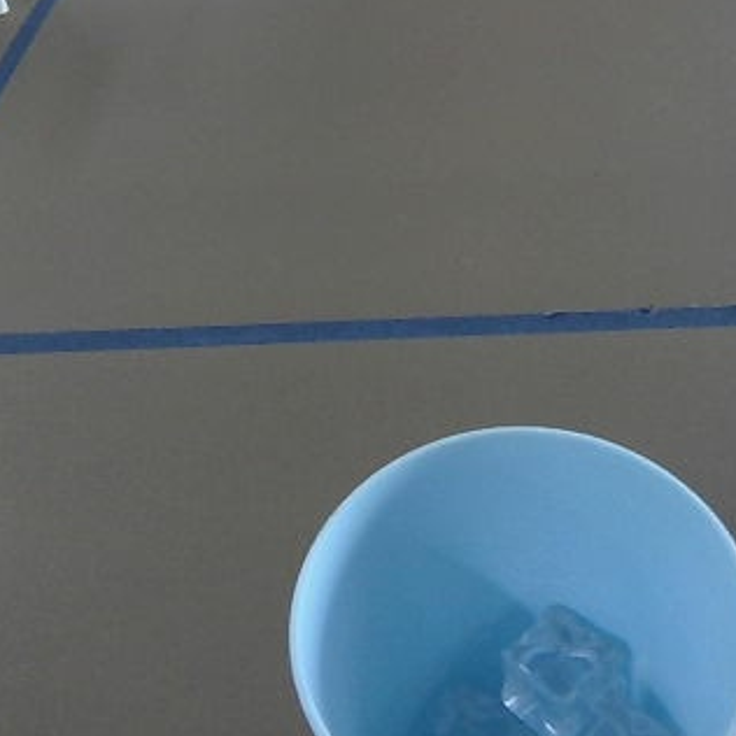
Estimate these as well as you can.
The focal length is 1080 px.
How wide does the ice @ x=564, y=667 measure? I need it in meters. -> 0.025 m
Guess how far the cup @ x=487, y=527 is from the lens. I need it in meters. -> 0.217 m
